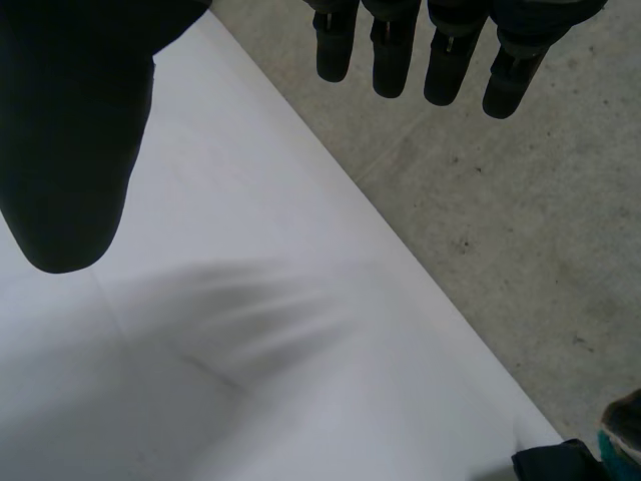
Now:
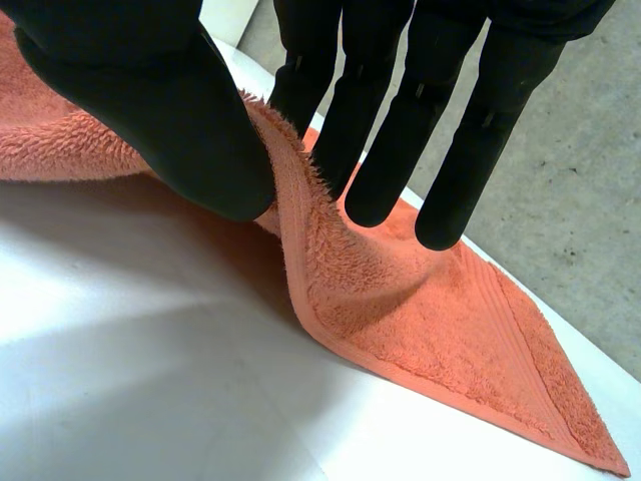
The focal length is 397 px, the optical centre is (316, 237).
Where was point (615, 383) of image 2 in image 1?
[468, 353]
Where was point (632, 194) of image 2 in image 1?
[520, 198]
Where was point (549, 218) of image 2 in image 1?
[452, 210]
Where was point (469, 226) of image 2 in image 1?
[386, 208]
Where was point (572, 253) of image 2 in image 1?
[466, 243]
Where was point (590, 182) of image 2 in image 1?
[490, 183]
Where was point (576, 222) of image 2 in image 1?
[473, 217]
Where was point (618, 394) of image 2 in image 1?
[464, 360]
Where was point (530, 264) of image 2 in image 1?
[431, 248]
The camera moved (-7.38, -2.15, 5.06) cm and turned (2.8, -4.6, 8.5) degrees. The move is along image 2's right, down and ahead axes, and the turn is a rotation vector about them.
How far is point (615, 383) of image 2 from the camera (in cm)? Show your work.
Match in image 1: (468, 353)
Lens distortion: small
Corrected for the turn = (468, 353) rotated by (-2.8, 4.6, -8.5) degrees = (526, 351)
Parallax in x = 526 - 615 = -89 px
Pixels from centre = 526 - 316 = 210 px
Depth = (focal length × move right - pixels from centre × move ahead) / parallax = (397 × (-7.38) - 210 × 5.06) / (-89) = (-2929.86 - 1062.6) / (-89) = -3992.46 / (-89) = 44.9 cm
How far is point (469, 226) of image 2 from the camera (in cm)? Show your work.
Match in image 1: (386, 208)
Lens distortion: small
Corrected for the turn = (386, 208) rotated by (-2.8, 4.6, -8.5) degrees = (415, 215)
Parallax in x = 415 - 469 = -54 px
Pixels from centre = 415 - 316 = 99 px
Depth = (focal length × move right - pixels from centre × move ahead) / parallax = (397 × (-7.38) - 99 × 5.06) / (-54) = (-2929.86 - 500.94) / (-54) = -3430.8 / (-54) = 63.5 cm
